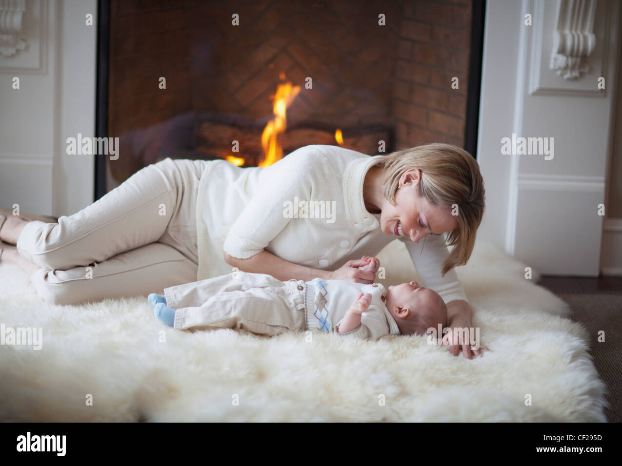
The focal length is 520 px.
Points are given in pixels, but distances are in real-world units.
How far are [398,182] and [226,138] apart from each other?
59.4 inches

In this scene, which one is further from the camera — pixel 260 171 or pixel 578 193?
pixel 578 193

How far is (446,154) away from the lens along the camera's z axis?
1220 mm

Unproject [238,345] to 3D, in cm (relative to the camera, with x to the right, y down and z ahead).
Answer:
(-15, 23, 107)

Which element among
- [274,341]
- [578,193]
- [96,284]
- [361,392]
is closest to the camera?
[361,392]

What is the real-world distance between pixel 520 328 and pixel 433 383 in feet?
1.40

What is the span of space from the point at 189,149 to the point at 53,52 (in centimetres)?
71

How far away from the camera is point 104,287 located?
1376 mm

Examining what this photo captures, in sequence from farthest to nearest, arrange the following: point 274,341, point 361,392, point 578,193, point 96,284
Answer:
point 578,193, point 96,284, point 274,341, point 361,392

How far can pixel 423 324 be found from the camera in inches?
48.2

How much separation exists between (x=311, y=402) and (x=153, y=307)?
56 centimetres

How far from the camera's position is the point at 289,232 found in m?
1.38

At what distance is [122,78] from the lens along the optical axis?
2417 millimetres

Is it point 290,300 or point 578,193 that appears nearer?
point 290,300

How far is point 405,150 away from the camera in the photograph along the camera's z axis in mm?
1353

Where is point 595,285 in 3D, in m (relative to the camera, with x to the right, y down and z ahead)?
(1.17, 0.22, 2.13)

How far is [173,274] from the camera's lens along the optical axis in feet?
4.81

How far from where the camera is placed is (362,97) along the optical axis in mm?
2559

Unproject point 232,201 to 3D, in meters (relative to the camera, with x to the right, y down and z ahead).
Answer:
(-0.22, -0.09, 1.48)

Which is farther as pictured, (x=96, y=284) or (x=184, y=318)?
(x=96, y=284)

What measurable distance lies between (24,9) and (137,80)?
1.72ft

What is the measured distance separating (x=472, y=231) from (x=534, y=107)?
1.36 meters

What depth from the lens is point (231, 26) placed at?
2.49 meters
